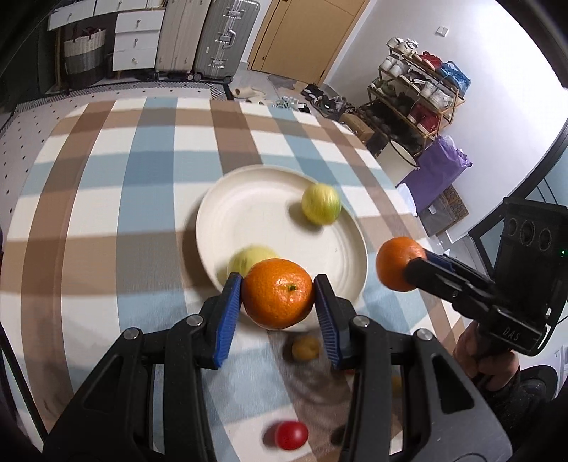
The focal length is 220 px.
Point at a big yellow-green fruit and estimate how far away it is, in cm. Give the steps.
Position in the image: (320, 199)
Opposite edges: (316, 224), (326, 184)
Size in pixels = √((326 − 316)² + (224 − 184)²) = 41 px
Physical size ≈ 4.9 cm
Distance = focal length × physical size / size in pixels = 220 × 4.9 / 41 = 26.3 cm
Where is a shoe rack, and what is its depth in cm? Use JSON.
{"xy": [446, 114], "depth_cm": 102.5}
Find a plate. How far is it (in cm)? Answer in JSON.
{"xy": [253, 206], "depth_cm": 25.2}
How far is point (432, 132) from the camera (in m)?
1.095
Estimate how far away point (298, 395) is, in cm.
15.3
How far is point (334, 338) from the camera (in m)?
0.072
